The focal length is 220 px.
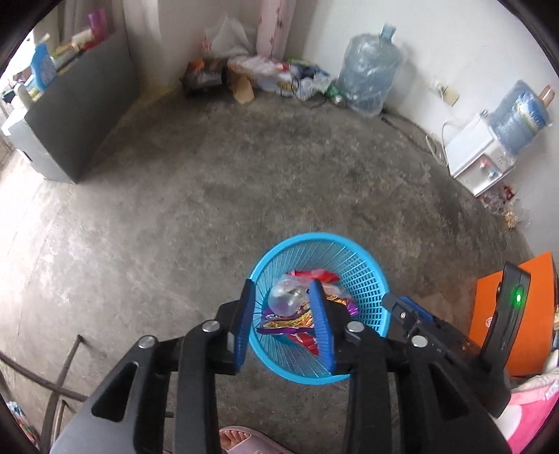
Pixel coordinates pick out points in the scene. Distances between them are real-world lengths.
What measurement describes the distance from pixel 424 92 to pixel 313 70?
60.5cm

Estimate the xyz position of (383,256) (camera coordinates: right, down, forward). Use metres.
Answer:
(0.270, 0.055, 0.514)

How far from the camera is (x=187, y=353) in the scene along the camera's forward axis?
61 millimetres

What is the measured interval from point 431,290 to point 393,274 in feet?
0.521

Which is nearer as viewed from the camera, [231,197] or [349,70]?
[231,197]

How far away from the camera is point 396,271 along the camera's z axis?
1.655 feet

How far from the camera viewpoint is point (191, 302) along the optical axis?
42.2cm

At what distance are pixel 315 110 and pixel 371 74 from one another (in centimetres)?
33.6

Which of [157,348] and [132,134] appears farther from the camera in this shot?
[132,134]

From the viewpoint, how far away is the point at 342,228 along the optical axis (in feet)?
1.719

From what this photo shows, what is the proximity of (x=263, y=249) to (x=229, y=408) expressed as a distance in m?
0.383

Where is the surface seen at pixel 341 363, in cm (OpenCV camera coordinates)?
(2.1, 4.4, 6.3)

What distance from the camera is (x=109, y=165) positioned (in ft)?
1.663

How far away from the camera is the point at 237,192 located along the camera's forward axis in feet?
1.706

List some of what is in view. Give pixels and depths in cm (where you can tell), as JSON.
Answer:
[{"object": "white water dispenser", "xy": [479, 157]}, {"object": "bare grey concrete floor", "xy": [244, 174], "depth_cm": 54.2}, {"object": "large clear water jug", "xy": [367, 70]}]

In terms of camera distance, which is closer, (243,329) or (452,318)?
(243,329)

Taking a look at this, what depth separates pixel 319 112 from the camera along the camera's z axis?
700 millimetres

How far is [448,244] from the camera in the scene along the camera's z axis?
570mm
